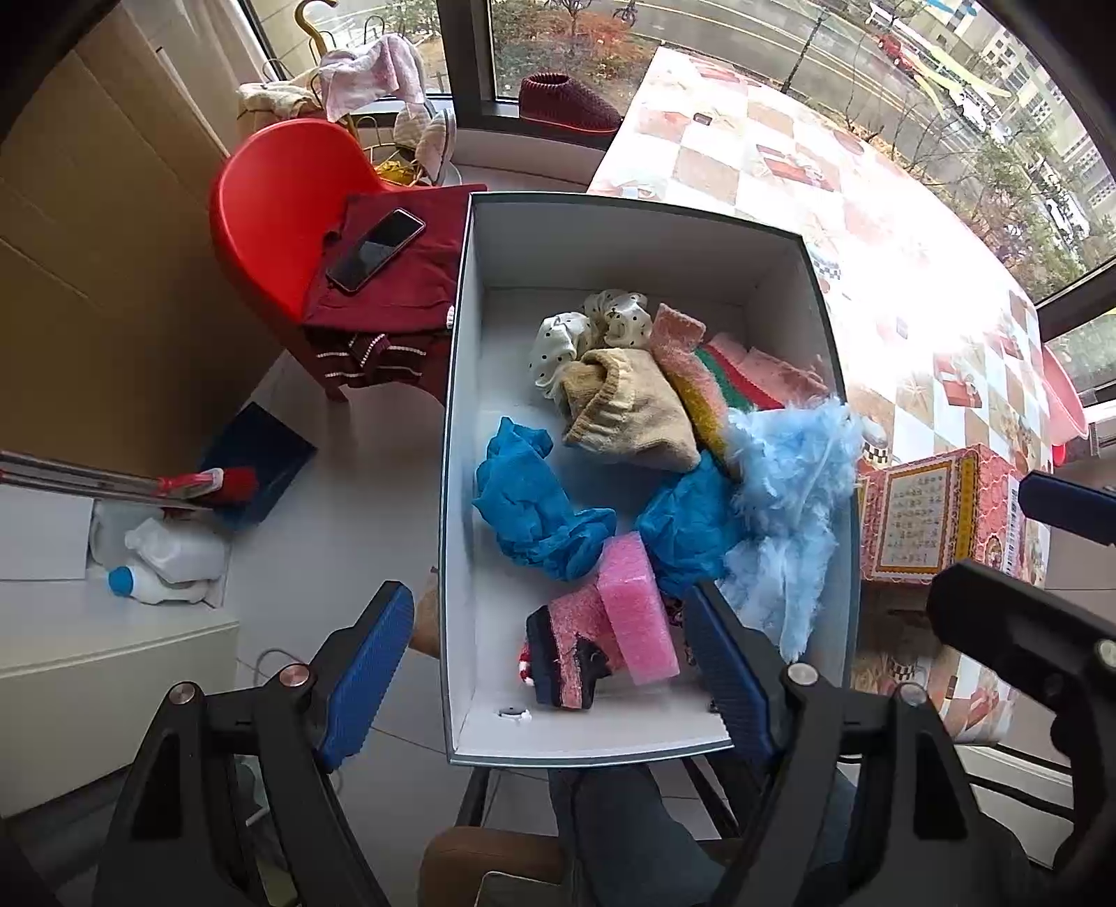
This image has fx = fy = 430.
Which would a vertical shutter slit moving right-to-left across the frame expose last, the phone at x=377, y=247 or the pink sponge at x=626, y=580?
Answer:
the phone
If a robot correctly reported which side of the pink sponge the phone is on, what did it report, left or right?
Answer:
left
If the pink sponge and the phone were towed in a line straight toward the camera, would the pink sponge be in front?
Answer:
yes
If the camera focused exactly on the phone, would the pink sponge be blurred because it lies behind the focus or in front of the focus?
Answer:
in front of the focus
